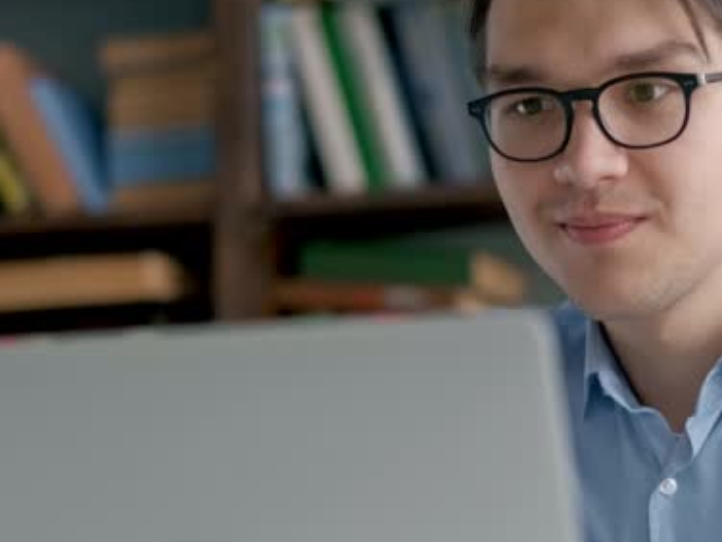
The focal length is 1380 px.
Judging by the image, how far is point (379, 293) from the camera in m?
2.19

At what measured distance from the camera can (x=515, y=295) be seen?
93.6 inches

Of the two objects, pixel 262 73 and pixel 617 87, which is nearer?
pixel 617 87

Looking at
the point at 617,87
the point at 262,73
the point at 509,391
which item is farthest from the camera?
the point at 262,73

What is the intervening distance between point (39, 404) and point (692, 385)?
2.54 ft

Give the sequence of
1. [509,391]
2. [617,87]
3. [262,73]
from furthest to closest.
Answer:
[262,73], [617,87], [509,391]

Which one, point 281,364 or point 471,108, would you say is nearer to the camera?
point 281,364

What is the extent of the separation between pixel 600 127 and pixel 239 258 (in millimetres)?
1094

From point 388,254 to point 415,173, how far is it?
14cm

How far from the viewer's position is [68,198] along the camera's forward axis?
7.49 ft

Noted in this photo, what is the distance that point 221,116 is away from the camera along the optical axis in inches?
86.5

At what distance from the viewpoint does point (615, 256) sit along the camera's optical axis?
1202 mm

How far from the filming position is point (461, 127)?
2.15m

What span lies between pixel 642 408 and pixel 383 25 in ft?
3.61

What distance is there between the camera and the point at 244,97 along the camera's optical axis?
2.19m

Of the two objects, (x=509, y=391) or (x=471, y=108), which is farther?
(x=471, y=108)

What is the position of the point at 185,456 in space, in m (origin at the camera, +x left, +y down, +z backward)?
(0.08, 0.09, -0.65)

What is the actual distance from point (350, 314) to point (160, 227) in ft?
1.14

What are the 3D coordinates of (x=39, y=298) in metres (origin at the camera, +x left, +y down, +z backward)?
(0.52, 0.05, -2.24)

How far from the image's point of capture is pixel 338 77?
2184 mm

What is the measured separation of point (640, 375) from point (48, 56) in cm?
159

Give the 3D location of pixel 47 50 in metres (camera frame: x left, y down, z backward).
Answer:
(0.58, -0.41, -2.57)

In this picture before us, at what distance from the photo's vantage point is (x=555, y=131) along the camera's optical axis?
3.98ft
